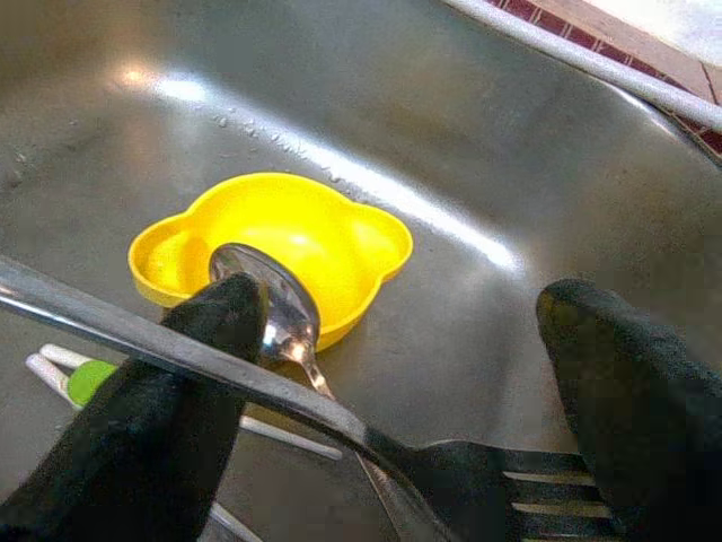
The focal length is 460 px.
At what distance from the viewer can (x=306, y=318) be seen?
204 millimetres

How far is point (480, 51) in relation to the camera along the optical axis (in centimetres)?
25.4

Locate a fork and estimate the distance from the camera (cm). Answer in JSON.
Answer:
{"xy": [295, 390], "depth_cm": 6.4}

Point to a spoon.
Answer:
(276, 311)

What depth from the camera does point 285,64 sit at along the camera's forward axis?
303 mm

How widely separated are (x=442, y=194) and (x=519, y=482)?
26.1 centimetres

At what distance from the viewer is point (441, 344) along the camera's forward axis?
11.19 inches

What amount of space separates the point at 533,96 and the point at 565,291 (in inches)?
7.98

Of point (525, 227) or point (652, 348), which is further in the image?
point (525, 227)

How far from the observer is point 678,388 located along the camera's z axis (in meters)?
0.063

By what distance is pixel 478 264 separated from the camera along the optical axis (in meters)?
0.324

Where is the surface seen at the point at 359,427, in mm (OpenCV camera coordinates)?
(0, 25, 70)

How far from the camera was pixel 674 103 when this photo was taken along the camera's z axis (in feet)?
0.738

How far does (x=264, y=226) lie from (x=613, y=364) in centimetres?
20.1

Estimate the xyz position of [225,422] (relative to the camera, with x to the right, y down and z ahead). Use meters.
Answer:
(-0.023, 0.026, 0.075)

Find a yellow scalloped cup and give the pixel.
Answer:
(272, 250)

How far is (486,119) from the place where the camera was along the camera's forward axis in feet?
0.911

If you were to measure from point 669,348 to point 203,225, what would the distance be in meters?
0.211

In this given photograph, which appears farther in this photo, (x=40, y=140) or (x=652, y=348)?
(x=40, y=140)

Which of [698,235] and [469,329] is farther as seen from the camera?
[469,329]
